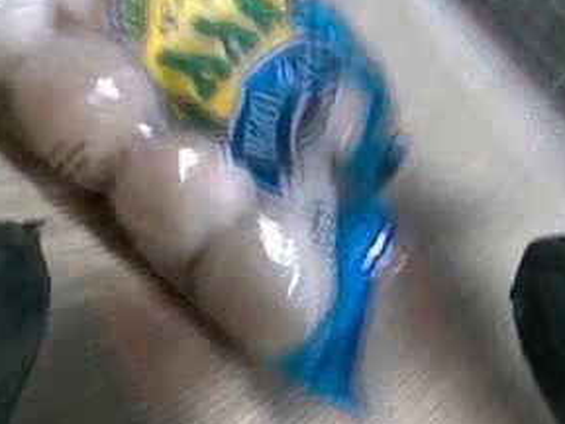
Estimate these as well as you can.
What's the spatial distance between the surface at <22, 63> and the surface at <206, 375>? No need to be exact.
Around 2 inches, point to point.
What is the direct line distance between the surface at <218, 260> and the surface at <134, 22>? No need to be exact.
Roughly 2 inches.
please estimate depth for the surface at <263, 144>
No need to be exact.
Estimated at 6 inches.
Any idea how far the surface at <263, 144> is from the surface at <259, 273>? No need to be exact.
It comes to 1 inch.
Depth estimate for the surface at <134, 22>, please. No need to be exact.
5 inches.
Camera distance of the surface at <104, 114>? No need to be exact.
It's about 5 inches away.
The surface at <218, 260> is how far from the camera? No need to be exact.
5 inches, roughly.
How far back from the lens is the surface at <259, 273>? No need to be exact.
5 inches, roughly.
